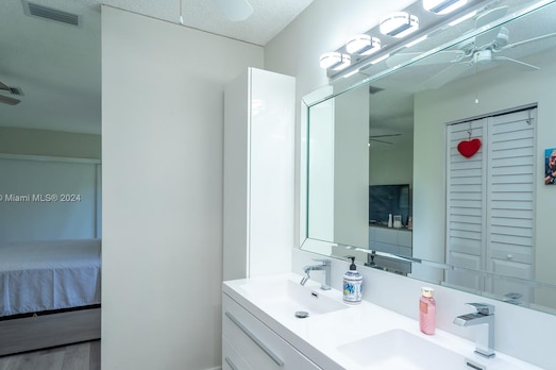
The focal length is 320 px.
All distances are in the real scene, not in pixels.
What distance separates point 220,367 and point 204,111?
70.9 inches

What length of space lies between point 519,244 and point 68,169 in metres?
6.02

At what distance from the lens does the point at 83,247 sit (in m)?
3.93

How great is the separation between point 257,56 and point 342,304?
6.18ft

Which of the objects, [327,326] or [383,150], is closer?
[327,326]

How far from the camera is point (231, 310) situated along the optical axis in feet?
5.42

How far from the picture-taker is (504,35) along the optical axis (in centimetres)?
104

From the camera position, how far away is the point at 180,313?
6.98 feet

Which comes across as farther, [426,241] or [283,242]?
[283,242]

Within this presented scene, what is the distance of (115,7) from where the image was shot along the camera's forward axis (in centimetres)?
199

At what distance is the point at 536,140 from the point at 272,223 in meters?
1.36

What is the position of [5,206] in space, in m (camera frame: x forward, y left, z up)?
(4.90, 4.08, -0.34)

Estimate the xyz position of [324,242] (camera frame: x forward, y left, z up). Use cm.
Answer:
(180, -27, -33)

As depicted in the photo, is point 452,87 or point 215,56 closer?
point 452,87

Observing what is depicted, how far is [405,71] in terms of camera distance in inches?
54.2

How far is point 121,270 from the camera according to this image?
6.47ft

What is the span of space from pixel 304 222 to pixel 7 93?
144 inches

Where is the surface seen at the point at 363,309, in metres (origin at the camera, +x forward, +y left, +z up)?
(1.35, -0.37, -0.54)

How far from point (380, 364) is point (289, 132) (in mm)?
1396

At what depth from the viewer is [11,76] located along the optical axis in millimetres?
3117

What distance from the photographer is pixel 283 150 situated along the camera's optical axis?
204 cm

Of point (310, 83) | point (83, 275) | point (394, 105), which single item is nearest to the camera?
point (394, 105)

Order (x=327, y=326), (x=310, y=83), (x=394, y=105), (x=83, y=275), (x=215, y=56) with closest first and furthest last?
1. (x=327, y=326)
2. (x=394, y=105)
3. (x=310, y=83)
4. (x=215, y=56)
5. (x=83, y=275)
